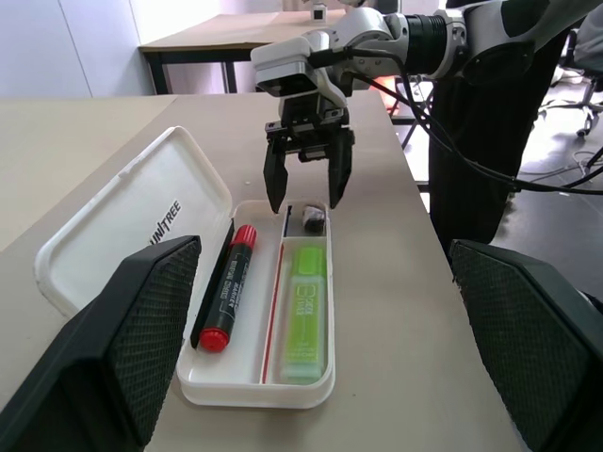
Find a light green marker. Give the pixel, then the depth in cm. 305,311, 24.6 cm
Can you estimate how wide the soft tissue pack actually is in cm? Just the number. not in view
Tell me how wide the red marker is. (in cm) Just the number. 1.6
